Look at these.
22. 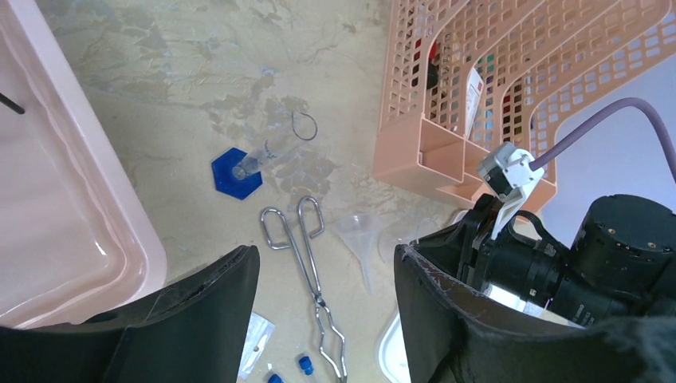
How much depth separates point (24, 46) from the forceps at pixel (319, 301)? ~20.9 cm
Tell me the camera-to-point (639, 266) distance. ~23.1 cm
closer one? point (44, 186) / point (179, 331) point (179, 331)
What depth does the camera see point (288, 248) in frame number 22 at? ~39.8 cm
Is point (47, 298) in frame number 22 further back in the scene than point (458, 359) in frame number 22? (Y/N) Y
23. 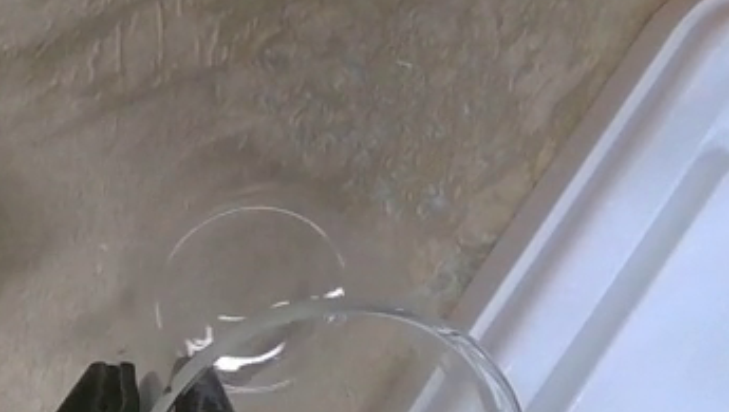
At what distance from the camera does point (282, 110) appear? ~19.5 cm
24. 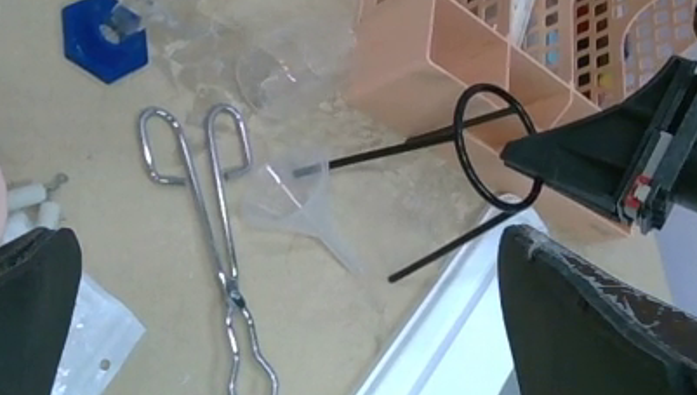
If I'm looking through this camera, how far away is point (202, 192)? ~46.0 cm
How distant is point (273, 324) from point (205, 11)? ~21.0 cm
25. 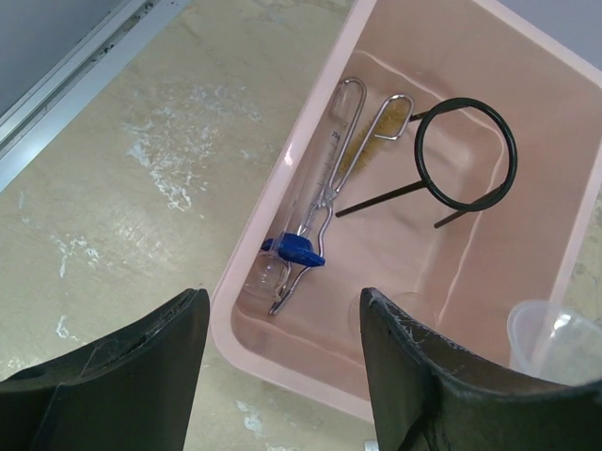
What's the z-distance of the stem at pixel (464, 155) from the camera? ~42.6 cm
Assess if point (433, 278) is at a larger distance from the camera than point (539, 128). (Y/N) Y
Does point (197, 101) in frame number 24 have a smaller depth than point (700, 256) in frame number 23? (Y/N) N
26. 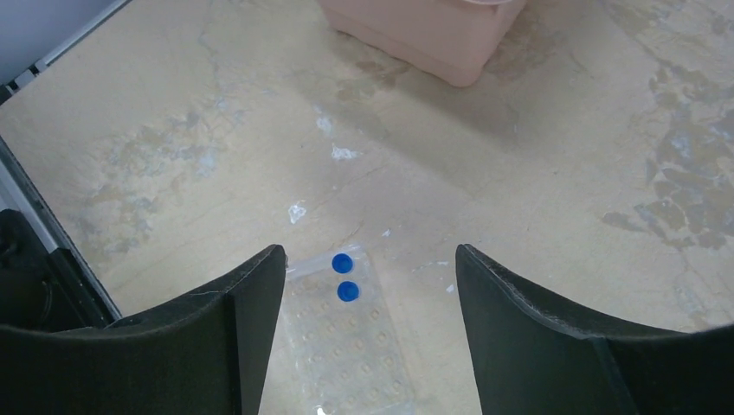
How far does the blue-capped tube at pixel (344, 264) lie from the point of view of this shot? ~24.2 cm
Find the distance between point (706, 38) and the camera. ~34.2 cm
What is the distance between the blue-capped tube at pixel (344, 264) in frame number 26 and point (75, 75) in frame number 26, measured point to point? ~40.7 cm
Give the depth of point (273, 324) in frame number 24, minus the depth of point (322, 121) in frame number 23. 27.5 cm
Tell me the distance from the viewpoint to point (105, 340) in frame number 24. ~40.0 cm
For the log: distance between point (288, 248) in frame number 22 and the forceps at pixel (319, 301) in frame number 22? ~7.1 cm
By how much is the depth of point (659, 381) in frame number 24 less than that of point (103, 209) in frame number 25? 26.2 cm
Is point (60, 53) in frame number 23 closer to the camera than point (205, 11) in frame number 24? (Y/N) Y
